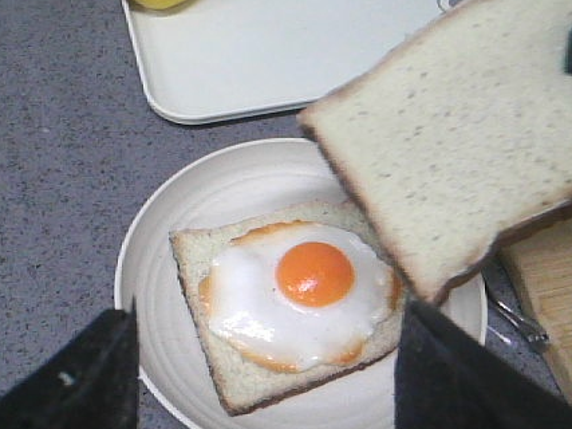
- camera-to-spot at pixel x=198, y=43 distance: 491 mm
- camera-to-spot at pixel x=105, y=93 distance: 457 mm
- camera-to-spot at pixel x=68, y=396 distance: 83 mm
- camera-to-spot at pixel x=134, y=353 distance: 109 mm
